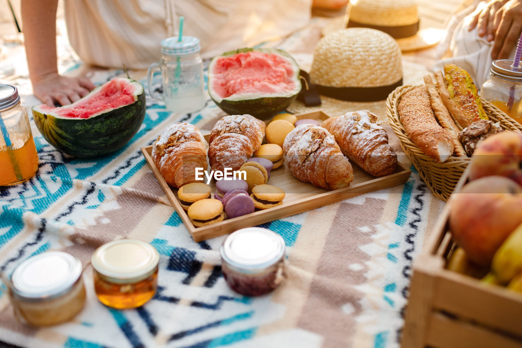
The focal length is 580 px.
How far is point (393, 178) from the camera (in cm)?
94.6
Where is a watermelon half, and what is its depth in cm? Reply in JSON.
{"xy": [95, 119], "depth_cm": 95.4}
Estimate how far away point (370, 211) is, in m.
0.902
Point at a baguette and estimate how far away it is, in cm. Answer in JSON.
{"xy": [443, 115], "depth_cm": 93.6}
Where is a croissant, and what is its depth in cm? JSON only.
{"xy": [363, 141], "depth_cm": 93.4}
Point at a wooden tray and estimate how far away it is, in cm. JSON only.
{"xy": [292, 189], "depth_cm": 93.6}
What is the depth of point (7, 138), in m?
0.905
